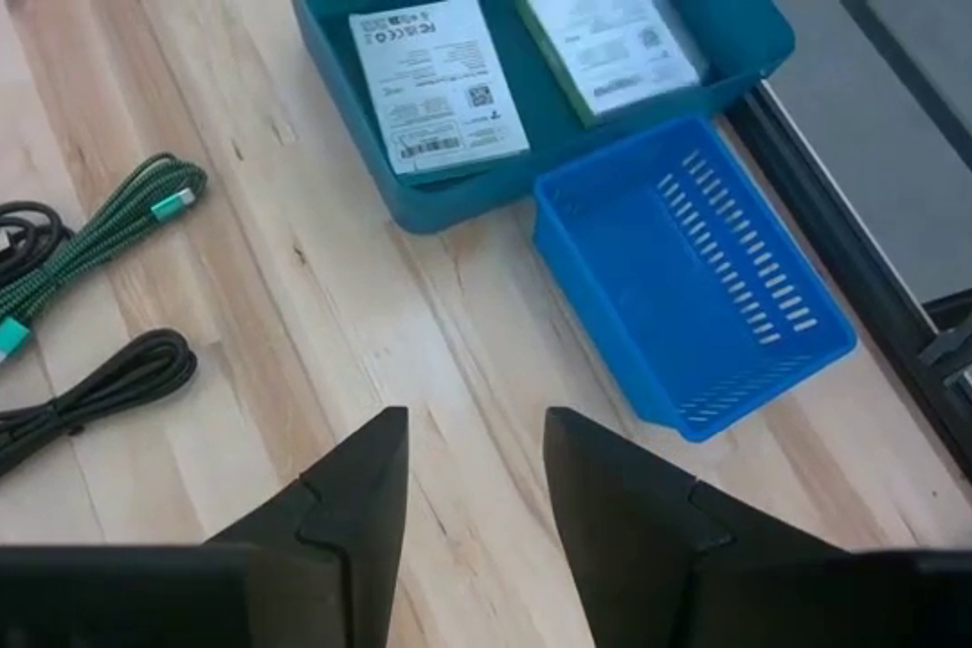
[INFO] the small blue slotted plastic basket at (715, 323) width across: 117 millimeters.
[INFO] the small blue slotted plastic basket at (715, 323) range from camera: 348 millimeters.
